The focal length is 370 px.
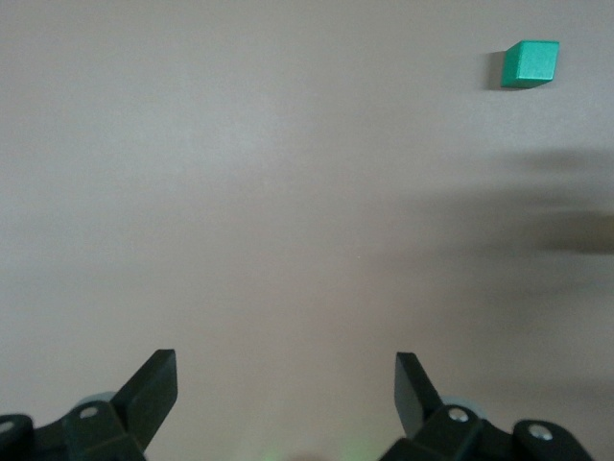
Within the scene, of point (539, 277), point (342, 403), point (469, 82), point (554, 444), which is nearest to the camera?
point (554, 444)

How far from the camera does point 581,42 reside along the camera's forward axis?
0.52m

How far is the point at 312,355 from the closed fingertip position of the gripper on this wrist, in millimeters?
497

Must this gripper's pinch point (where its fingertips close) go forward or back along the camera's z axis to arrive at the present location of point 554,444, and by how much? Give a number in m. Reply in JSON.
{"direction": "back", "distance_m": 0.073}

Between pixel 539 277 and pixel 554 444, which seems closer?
pixel 554 444

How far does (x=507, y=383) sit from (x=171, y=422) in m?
0.60

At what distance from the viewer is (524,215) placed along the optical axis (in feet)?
1.88

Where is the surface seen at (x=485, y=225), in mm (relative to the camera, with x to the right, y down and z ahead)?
(276, -15, 580)

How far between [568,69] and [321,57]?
35.6 centimetres

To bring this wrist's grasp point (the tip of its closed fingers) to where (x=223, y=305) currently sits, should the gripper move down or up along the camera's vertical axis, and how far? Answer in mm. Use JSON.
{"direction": "down", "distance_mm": 59}

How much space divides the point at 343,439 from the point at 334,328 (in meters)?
0.21

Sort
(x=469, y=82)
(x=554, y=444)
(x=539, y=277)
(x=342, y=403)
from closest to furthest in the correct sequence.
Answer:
(x=554, y=444) → (x=469, y=82) → (x=539, y=277) → (x=342, y=403)

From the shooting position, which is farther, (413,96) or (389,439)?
(389,439)

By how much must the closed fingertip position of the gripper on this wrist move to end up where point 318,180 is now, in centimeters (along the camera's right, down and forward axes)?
(2.5, -14.8, 41.9)

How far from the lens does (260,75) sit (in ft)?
1.83

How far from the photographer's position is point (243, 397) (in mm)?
664

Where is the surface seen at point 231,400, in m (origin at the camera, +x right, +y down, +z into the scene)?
(-0.141, 0.300, 0.667)

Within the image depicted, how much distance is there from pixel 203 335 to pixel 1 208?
15.95 inches

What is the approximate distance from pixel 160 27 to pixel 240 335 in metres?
0.51

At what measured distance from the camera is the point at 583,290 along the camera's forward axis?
0.59 metres

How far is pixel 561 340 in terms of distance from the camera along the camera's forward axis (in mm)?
605

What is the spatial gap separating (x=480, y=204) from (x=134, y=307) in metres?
0.60

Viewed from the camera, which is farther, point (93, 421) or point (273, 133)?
point (273, 133)

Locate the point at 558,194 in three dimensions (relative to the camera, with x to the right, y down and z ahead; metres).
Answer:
(0.382, -0.061, 0.565)

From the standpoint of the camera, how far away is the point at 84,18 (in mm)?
560

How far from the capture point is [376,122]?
1.843ft

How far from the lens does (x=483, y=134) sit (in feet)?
1.82
